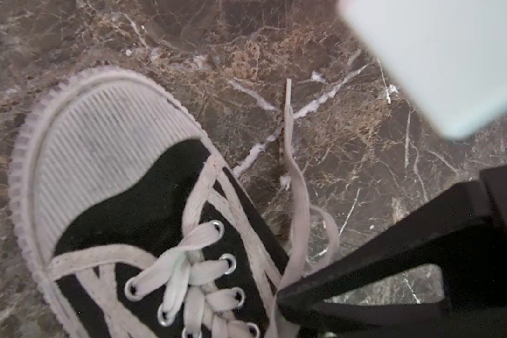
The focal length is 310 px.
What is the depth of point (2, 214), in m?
0.140
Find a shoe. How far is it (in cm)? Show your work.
Pixel: (156, 257)
Endpoints: (52, 308), (235, 180)
Size in the image = sqrt((235 - 52)^2 + (308 - 180)^2) = 223 px
Actual size: about 8.6 cm
Depth = focal length * actual size / size in the image = 310 * 8.6 / 223 = 12.0 cm
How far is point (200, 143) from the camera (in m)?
0.138
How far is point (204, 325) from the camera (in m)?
0.128
